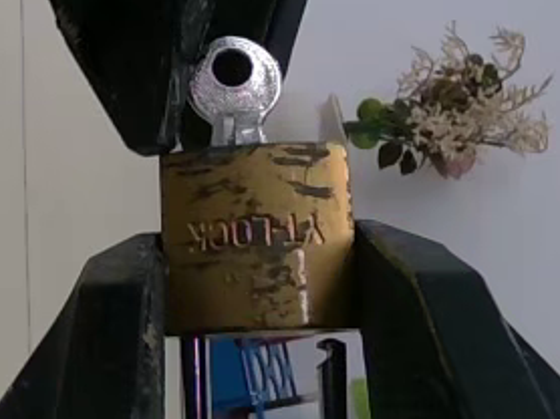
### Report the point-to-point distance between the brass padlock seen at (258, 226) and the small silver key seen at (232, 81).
2.1 cm

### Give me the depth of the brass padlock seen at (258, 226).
9.9 cm

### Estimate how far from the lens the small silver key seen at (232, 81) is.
10.7 cm

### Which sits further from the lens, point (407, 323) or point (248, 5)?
point (248, 5)

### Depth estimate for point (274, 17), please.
11.4 cm

